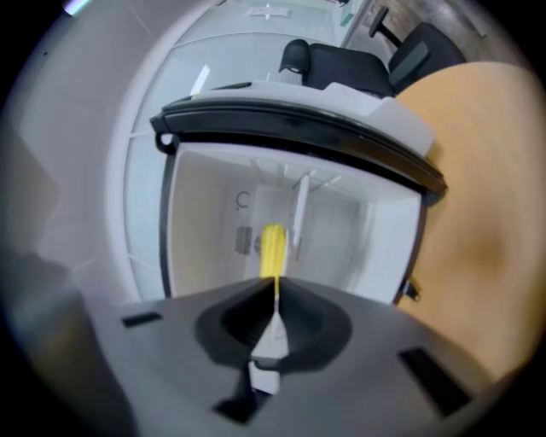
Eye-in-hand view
[request] How far into the scene is the fridge near (289, 128), counting from the camera? Tell me briefly.
[reply] 117 millimeters, roughly.
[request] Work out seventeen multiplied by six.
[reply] Seventeen multiplied by six is 102.
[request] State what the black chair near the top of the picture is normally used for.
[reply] Sitting on
[request] Tell me by how much the point at (347, 215) is farther from the camera than the point at (175, 175). Tell me briefly.
[reply] About 200 millimeters.
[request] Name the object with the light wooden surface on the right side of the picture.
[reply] It is a round wooden table.
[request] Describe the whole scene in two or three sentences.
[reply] A gripper reaches over an open, white-lined container with a black rim, with a yellow object at the gripper's tip. A round wooden table is on the right, and black office chairs stand behind it. Pale walls and glass panels are visible on the left and at the top.
